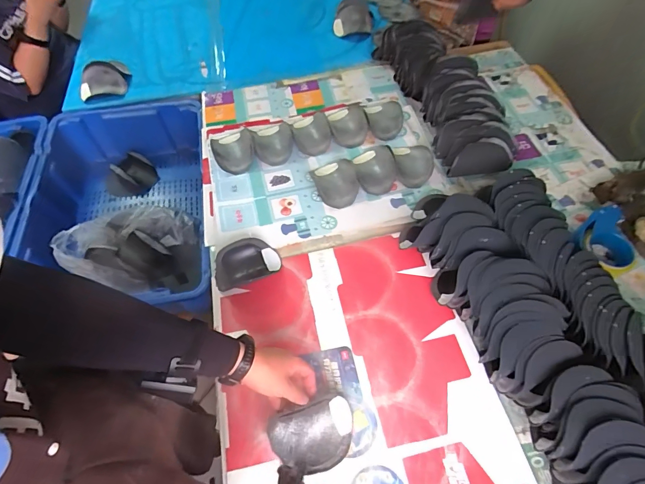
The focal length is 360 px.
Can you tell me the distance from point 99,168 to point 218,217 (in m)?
0.583

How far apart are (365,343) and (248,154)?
56.2cm

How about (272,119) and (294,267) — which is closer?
(294,267)

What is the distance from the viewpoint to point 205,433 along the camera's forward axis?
647mm

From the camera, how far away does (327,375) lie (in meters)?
0.648

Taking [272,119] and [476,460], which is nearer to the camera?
[476,460]

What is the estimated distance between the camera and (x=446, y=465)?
0.573 meters

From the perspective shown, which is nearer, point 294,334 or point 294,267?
point 294,334

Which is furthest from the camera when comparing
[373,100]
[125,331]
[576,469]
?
[373,100]

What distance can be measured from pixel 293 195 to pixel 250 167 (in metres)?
0.152

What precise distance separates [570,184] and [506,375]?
0.565 meters

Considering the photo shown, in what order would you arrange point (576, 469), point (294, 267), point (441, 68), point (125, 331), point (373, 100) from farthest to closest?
point (373, 100)
point (441, 68)
point (294, 267)
point (576, 469)
point (125, 331)

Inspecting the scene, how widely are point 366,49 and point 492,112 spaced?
1.964 feet

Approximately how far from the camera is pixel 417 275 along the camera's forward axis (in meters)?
0.744

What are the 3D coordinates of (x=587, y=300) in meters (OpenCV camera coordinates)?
(0.457, 0.101, 0.620)

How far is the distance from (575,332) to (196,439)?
2.253 ft

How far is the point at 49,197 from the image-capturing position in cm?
96.0

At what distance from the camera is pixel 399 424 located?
0.601 meters

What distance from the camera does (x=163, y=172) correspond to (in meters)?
1.169

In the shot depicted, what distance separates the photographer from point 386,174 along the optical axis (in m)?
0.889

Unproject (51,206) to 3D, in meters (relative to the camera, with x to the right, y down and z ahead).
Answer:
(-0.716, -0.094, 0.950)

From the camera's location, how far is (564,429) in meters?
0.531

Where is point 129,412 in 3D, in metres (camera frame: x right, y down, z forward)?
(-0.213, 0.188, 0.396)
